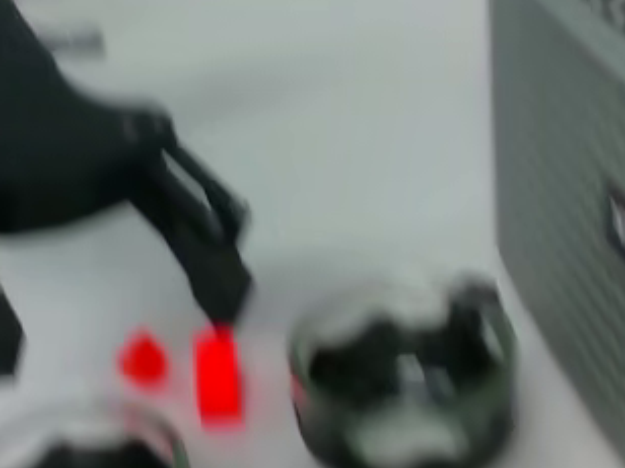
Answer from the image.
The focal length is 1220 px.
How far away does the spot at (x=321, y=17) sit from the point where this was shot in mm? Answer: 699 millimeters.
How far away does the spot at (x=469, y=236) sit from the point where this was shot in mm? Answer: 516 millimeters.
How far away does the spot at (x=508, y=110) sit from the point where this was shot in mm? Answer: 447 millimeters.
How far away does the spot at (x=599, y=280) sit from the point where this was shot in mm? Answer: 397 millimeters.
